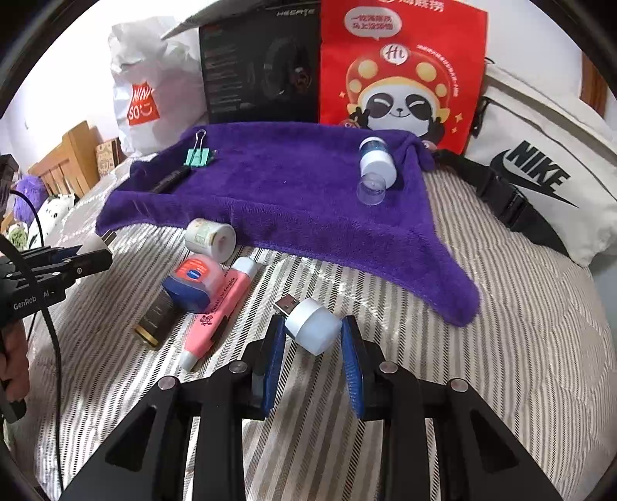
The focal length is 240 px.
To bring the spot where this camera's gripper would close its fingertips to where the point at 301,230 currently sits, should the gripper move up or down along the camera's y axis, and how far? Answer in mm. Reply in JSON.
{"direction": "up", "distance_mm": 57}

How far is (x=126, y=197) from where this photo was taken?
0.188m

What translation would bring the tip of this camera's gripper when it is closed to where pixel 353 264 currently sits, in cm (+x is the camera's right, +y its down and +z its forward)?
(2.7, -3.5, 3.7)

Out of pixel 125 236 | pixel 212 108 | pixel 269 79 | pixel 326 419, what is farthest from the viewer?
pixel 212 108

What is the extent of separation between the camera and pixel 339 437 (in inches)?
3.82

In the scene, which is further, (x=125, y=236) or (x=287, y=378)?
(x=125, y=236)

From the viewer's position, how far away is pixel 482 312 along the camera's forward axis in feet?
0.466

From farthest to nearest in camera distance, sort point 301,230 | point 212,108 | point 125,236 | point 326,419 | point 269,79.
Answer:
1. point 212,108
2. point 269,79
3. point 125,236
4. point 301,230
5. point 326,419

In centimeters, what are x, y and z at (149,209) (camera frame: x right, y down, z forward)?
(-16.2, -5.1, 18.9)

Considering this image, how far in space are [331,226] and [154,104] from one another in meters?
0.386

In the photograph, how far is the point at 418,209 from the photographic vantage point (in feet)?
0.533

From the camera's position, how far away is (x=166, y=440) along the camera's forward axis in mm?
41

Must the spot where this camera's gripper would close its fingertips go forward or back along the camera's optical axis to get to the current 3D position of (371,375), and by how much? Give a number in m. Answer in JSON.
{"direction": "back", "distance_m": 0.054}

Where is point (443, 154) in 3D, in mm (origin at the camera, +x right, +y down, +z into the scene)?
(184, -152, 274)

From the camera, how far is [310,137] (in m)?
0.296

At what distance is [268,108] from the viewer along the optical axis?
32.3cm

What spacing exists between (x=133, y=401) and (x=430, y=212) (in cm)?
24.6

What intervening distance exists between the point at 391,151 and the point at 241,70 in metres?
0.272

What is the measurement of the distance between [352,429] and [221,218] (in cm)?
16.6

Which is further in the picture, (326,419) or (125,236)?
(125,236)

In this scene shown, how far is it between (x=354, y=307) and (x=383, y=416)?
8.8 centimetres

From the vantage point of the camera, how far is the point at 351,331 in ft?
0.342

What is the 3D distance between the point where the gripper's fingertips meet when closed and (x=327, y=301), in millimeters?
27

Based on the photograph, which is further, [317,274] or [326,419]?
[317,274]

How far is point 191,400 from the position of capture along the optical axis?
6.2cm

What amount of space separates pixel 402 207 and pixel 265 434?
0.692ft

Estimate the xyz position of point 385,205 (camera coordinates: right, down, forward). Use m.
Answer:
(0.069, -0.053, 0.214)
